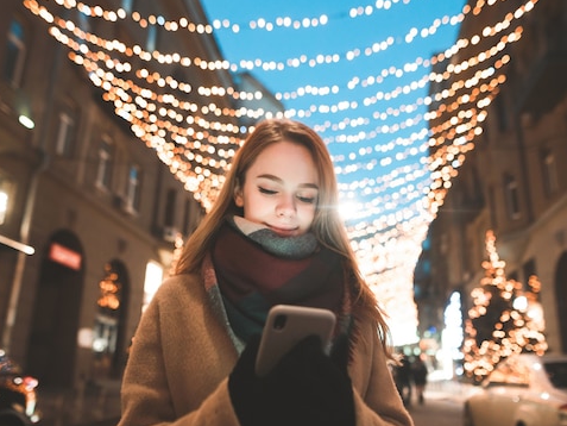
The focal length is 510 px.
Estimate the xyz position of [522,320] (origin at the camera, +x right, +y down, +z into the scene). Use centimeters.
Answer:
(775, 350, 1674)

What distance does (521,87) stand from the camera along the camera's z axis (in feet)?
59.9

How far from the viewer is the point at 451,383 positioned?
1351 inches

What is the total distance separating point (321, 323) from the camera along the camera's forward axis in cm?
108

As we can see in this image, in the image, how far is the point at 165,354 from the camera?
1.47 meters

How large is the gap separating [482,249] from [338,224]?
29.0 m

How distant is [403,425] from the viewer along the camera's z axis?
5.02 feet

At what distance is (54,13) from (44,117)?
2.93m

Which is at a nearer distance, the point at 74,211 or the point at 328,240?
the point at 328,240

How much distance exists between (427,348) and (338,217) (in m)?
46.2

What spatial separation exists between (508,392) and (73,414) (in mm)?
7992

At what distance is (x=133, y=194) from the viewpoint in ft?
69.6

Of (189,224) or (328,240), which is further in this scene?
(189,224)

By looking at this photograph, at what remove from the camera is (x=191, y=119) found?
460 inches

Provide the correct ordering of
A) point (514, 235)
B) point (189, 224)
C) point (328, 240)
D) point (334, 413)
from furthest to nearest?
point (189, 224) > point (514, 235) > point (328, 240) > point (334, 413)

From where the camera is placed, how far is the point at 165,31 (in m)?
23.2

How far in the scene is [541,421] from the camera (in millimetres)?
5739

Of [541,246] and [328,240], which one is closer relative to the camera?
[328,240]

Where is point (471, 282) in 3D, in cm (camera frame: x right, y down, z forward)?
(1110, 412, 3047)

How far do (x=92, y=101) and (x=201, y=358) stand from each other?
17424mm

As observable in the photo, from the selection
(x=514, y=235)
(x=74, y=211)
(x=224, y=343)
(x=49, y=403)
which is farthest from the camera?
(x=514, y=235)

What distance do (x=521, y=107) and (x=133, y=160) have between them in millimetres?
14548

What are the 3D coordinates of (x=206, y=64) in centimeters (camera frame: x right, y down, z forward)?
(-156, -299, 1039)
